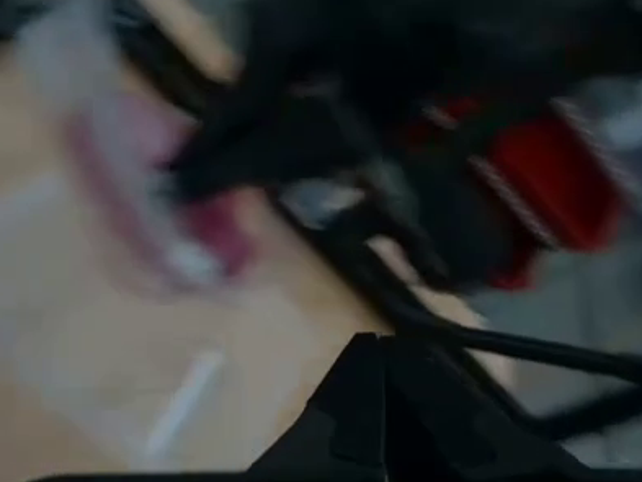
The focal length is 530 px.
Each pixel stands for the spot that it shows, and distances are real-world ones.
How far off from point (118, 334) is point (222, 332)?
9.6 centimetres

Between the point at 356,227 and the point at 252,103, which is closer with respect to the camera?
the point at 252,103

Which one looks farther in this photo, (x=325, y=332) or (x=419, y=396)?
(x=325, y=332)

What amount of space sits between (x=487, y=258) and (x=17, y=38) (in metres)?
0.483

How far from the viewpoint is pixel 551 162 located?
1.952 metres

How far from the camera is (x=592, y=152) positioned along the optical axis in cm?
191.3

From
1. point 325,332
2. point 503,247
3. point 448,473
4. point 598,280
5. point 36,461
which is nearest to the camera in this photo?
point 448,473

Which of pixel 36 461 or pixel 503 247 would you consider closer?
pixel 503 247

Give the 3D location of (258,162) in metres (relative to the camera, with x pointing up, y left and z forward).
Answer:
(0.029, 0.023, 0.196)

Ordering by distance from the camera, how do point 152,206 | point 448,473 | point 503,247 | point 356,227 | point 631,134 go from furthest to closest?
point 631,134
point 356,227
point 152,206
point 503,247
point 448,473

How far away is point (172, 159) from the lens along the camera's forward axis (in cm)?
19.9

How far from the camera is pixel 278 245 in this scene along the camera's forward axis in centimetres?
58.7

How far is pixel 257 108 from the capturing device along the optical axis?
0.194 m

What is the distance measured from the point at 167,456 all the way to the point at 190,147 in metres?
0.269

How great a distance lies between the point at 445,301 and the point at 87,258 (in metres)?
0.497

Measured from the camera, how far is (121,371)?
39.0 centimetres

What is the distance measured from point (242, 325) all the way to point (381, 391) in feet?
1.396

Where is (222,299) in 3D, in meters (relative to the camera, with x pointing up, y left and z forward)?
(-0.055, 0.090, 0.491)

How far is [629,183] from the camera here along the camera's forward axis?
6.263 feet

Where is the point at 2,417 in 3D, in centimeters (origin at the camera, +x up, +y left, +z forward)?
(-10.8, 19.5, 32.2)

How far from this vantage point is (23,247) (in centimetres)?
39.0

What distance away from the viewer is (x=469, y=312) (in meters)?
0.790

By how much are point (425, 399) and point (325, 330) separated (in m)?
0.497
